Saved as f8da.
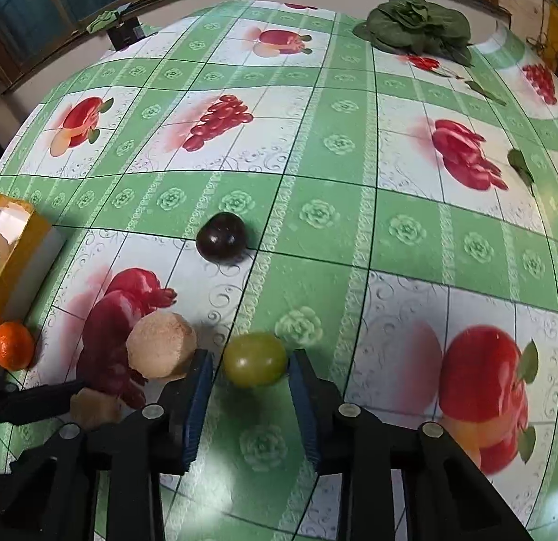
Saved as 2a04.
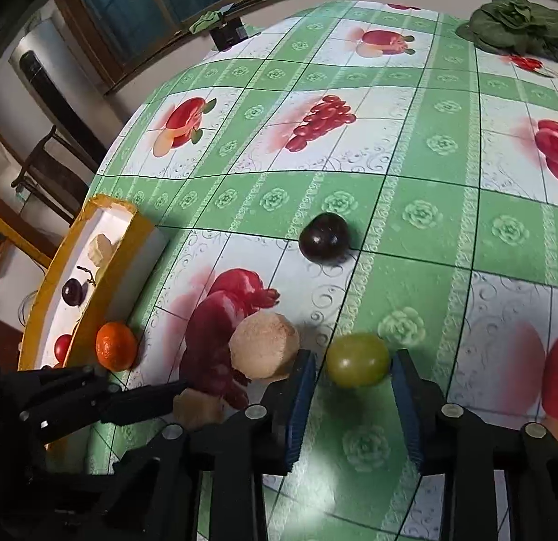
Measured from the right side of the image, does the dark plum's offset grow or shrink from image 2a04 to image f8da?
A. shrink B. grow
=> B.
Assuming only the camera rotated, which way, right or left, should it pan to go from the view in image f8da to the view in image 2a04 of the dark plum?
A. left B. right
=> A.
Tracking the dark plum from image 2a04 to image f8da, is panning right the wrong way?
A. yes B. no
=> A.
